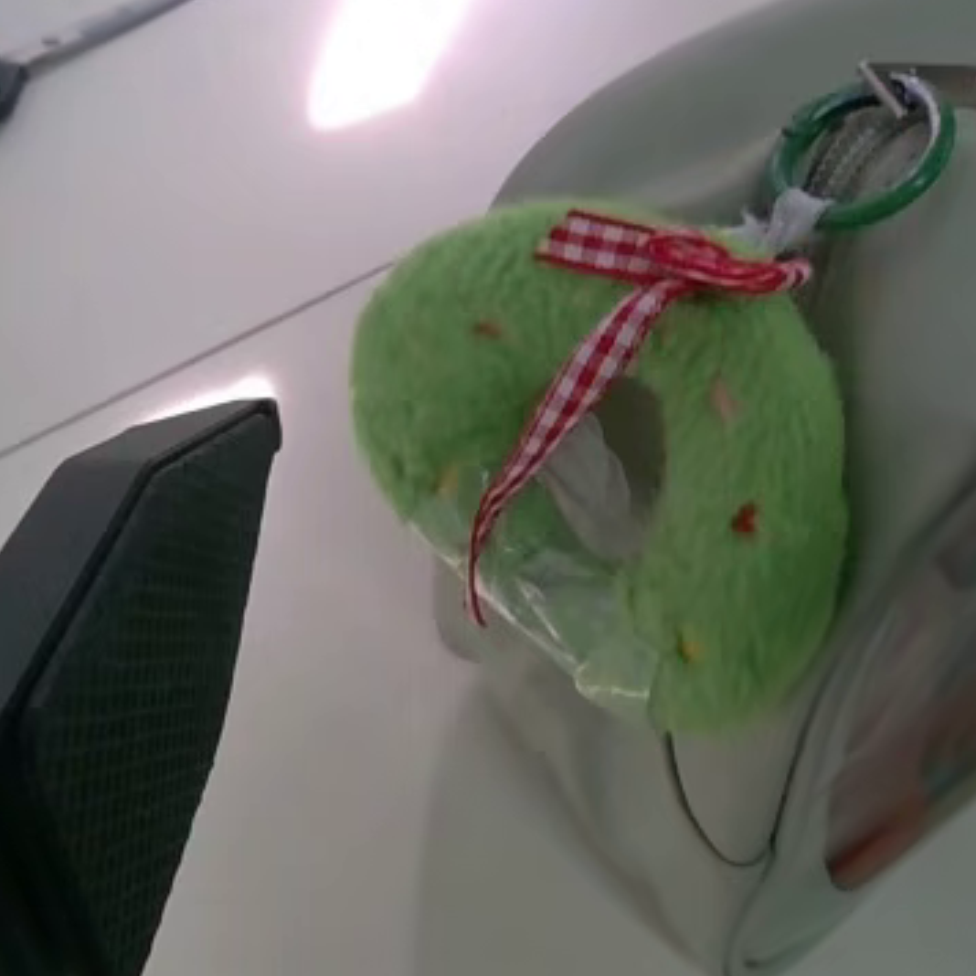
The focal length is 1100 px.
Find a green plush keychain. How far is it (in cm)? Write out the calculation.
Pixel: (535, 316)
Opposite edges: (600, 212), (600, 689)
Size in the image = 689 - 212 = 477 px
True size ≈ 6.1 cm
Distance = focal length * true size / size in the image = 1100 * 6.1 / 477 = 14.1 cm
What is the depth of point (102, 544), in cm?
7.0
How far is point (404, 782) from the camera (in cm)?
23.1
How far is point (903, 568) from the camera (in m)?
0.125
